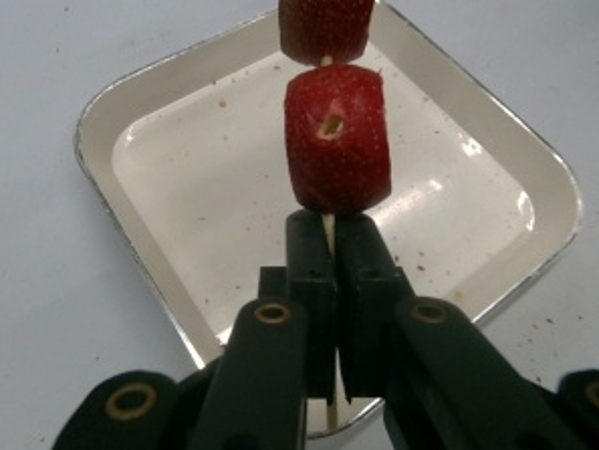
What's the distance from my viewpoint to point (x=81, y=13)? 20.9 centimetres
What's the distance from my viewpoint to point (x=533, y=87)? 21.0 centimetres
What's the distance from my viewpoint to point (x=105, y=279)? 15.4 centimetres
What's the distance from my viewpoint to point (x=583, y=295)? 16.7 centimetres
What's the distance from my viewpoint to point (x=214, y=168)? 17.4 centimetres
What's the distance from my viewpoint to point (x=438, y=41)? 21.9 centimetres
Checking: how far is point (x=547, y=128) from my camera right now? 20.0 centimetres
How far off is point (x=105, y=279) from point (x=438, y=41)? 18.9 centimetres
